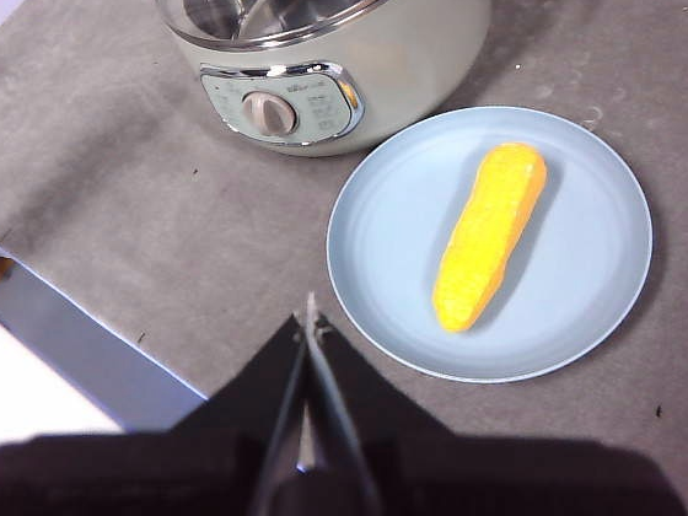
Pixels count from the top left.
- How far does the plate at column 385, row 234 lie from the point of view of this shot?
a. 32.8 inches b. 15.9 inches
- b. 15.9 inches
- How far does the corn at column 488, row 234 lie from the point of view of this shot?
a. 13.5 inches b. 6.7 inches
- a. 13.5 inches
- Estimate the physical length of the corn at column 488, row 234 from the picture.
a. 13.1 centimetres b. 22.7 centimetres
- a. 13.1 centimetres
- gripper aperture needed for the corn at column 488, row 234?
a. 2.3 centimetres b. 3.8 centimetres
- b. 3.8 centimetres
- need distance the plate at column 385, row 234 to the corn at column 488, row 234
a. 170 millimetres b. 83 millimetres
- b. 83 millimetres
